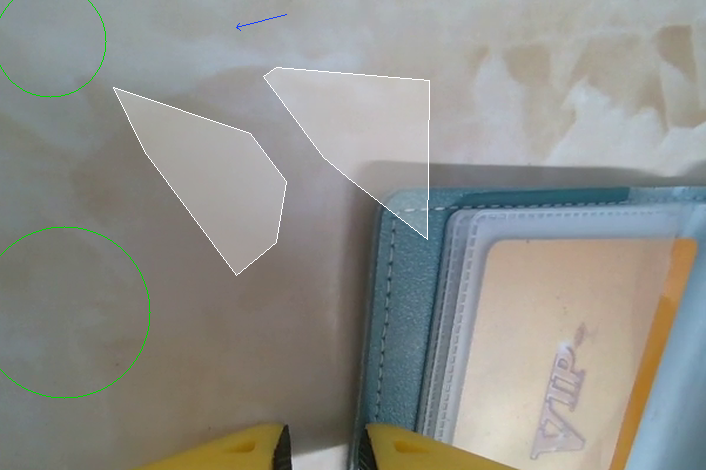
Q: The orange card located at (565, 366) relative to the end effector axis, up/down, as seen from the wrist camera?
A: Up 1.1cm
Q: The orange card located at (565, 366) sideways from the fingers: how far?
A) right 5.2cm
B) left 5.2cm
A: A
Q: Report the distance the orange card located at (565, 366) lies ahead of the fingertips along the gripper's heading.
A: 1.2cm
